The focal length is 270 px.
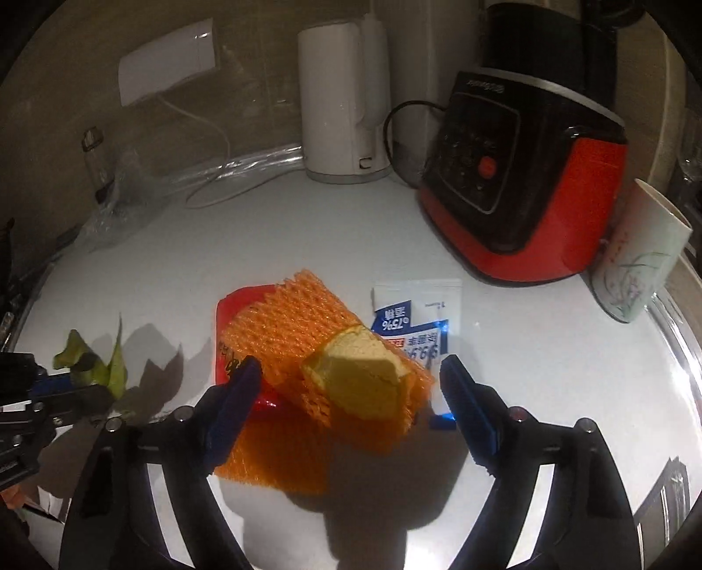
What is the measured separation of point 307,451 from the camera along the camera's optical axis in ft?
0.44

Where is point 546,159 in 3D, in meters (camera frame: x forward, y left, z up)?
(0.144, -0.145, 0.096)

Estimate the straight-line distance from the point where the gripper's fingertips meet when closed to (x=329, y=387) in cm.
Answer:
2.4

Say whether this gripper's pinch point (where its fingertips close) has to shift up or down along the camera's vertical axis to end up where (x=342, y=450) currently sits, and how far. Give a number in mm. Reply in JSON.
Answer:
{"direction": "down", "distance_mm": 62}

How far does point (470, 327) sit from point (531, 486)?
0.17m

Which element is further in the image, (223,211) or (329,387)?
(223,211)

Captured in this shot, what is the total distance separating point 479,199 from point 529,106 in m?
0.10

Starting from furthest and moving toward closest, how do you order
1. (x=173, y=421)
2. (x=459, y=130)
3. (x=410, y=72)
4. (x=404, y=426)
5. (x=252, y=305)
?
(x=410, y=72)
(x=459, y=130)
(x=252, y=305)
(x=404, y=426)
(x=173, y=421)

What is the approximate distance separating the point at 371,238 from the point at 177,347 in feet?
0.73

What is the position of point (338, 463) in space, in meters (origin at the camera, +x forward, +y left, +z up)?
(0.139, 0.007, -0.105)

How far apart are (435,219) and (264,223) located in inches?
8.14

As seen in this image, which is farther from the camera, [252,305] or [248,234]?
[248,234]

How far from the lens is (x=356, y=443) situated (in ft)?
0.45

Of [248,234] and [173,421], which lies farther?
[248,234]

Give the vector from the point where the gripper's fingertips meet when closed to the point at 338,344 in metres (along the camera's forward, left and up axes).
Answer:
(0.024, 0.008, 0.005)

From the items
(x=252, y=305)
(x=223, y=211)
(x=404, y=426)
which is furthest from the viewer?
(x=223, y=211)

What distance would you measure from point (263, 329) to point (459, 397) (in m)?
0.12

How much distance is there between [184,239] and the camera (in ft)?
1.04

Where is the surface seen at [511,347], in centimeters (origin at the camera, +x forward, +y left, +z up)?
(18.6, -12.9, -4.7)

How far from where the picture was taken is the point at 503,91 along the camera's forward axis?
0.489ft

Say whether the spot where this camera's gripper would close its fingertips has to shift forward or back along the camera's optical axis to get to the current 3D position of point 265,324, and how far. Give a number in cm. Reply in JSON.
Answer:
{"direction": "forward", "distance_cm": 3.9}

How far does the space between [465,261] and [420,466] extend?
0.20 meters

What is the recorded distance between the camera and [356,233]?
0.977ft

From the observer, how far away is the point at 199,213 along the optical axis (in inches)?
14.34

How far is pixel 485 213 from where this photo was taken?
206mm

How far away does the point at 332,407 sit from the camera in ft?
0.46

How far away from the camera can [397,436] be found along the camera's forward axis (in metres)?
0.14
